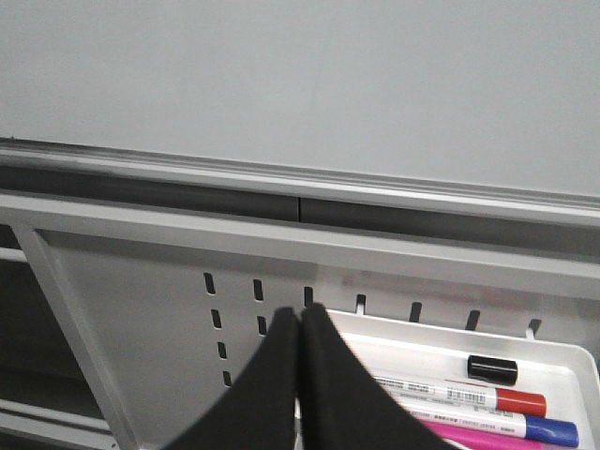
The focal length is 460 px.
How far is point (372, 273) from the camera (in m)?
0.322
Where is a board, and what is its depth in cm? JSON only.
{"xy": [329, 84], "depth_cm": 24.1}
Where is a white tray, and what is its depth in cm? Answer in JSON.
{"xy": [562, 361], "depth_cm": 32.3}
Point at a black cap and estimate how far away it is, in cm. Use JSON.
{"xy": [493, 368], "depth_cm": 32.4}
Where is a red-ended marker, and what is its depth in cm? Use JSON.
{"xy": [469, 393], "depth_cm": 31.1}
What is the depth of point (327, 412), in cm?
7.0
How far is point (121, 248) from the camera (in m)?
0.357
